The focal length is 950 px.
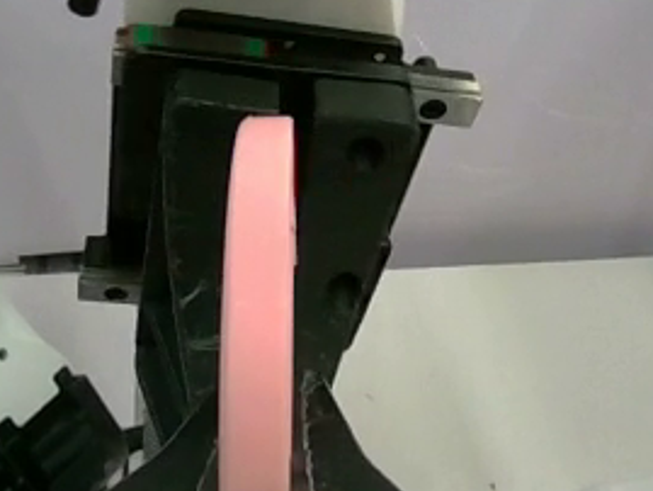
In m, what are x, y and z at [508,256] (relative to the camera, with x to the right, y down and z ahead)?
(0.175, 0.011, 0.920)

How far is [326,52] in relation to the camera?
0.672ft

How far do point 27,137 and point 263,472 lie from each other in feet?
2.376

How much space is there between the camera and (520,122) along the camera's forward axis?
82.9 cm

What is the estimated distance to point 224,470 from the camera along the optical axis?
0.319 ft

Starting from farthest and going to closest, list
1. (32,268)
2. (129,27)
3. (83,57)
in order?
(32,268), (83,57), (129,27)

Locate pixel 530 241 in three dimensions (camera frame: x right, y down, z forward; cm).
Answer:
(19.4, -0.3, 91.3)

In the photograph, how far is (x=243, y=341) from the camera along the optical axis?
103 millimetres

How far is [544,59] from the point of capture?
79.7 cm

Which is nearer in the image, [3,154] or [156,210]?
[156,210]

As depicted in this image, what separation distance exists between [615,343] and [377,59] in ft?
2.122

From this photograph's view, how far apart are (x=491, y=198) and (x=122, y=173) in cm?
68.6

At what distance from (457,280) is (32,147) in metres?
0.383

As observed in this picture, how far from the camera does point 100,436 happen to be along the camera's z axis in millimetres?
532

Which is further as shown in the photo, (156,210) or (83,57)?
(83,57)

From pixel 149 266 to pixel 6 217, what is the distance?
0.633 meters

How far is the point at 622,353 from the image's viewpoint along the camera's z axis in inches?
31.03

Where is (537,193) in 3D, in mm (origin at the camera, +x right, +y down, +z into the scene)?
(194, -47, 879)

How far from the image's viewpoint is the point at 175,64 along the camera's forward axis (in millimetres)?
192

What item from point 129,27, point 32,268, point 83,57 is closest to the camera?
point 129,27

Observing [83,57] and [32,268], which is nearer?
[83,57]

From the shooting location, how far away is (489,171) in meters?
0.857

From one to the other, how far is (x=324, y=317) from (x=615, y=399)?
1.933ft
